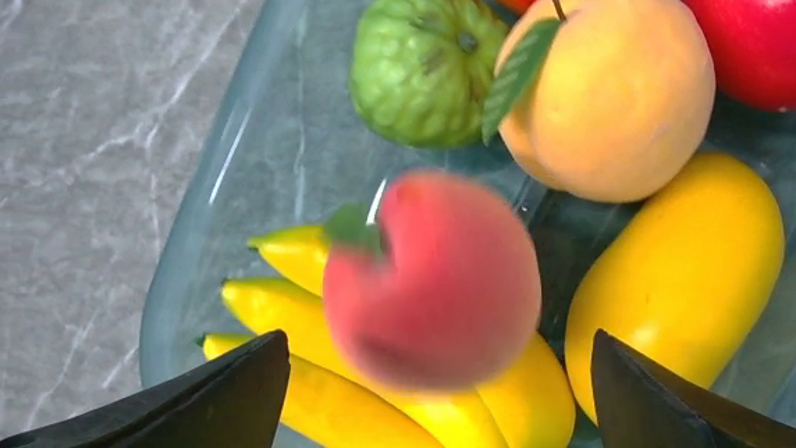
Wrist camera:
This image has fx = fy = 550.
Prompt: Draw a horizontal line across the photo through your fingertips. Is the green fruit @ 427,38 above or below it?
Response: above

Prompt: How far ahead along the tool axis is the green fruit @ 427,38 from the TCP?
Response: 5.2 in

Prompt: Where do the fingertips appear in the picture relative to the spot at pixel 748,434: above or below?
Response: above

